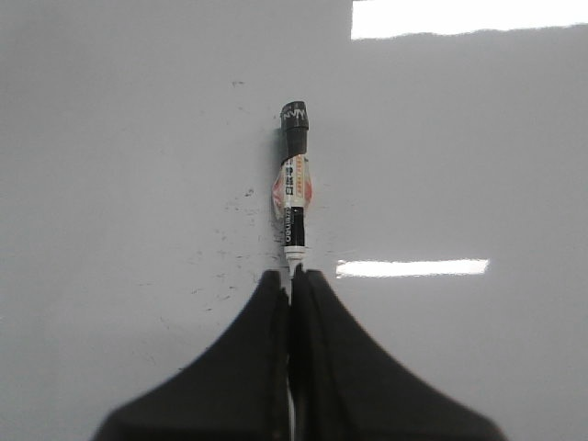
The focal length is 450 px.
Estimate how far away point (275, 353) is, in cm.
8.4
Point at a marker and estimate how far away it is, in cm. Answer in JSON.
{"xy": [292, 188], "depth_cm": 32.1}
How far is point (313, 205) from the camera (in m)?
0.346
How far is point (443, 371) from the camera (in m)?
0.319
